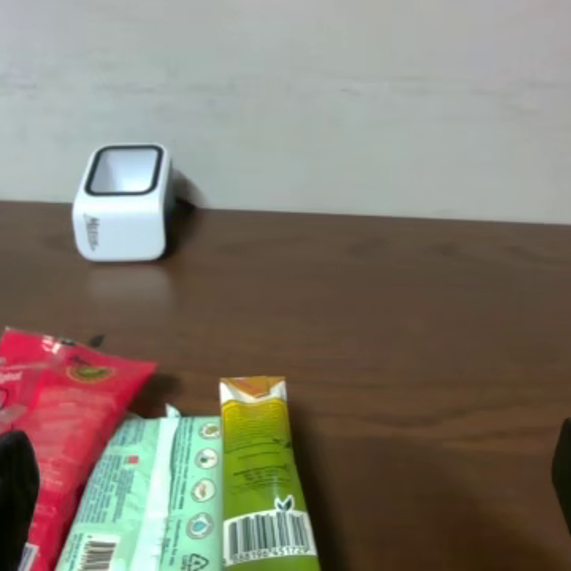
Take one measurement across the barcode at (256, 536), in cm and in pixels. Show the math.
Real size ≈ 3.3 cm
Endpoints: (226, 540), (311, 530)
Size in the image = √((311 − 226)² + (540 − 530)²) = 86 px
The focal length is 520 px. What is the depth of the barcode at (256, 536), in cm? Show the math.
Depth = focal length × real size ÷ size in the image = 520 × 3.3 ÷ 86 = 20.0 cm
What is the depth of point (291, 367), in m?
0.38
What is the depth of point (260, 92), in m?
0.56
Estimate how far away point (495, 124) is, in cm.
54.6
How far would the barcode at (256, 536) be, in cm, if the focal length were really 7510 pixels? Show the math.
Depth = focal length × real size ÷ size in the image = 7510 × 3.3 ÷ 86 = 288.2 cm
